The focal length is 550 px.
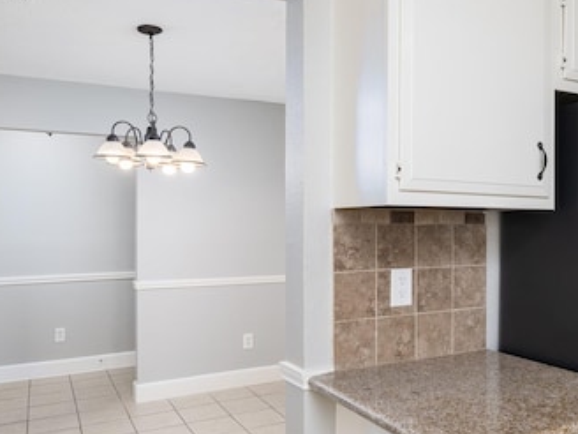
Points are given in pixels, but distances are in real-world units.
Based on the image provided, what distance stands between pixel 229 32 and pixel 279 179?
202 centimetres

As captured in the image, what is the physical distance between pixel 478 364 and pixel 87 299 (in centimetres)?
448

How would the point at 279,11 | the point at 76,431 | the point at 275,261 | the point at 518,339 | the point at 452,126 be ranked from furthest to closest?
the point at 275,261 → the point at 76,431 → the point at 279,11 → the point at 518,339 → the point at 452,126

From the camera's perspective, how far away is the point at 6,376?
5.21 m

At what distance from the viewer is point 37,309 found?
17.5 ft

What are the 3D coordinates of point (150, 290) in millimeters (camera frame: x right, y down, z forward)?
(-1106, 598, 4605)

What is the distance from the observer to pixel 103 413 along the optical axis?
4.30 m

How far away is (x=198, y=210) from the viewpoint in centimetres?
478

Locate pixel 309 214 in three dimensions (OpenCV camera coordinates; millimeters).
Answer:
(70, -8, 1754)

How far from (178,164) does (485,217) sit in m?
1.94

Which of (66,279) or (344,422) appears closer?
(344,422)

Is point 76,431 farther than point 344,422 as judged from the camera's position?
Yes

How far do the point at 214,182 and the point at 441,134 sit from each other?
11.2 feet

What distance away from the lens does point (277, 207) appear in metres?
5.07

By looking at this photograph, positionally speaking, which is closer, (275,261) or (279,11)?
(279,11)

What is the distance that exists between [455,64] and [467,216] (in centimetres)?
67

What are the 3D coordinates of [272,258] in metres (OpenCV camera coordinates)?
(-0.14, 0.38, 5.09)

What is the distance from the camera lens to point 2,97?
4148 millimetres

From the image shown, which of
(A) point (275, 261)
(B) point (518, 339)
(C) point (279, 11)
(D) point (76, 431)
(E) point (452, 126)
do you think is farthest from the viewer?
(A) point (275, 261)

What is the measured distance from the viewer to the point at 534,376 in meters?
1.69

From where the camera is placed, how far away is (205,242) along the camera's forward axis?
15.8 feet

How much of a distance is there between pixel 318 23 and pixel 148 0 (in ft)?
4.18

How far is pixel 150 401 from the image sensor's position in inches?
179
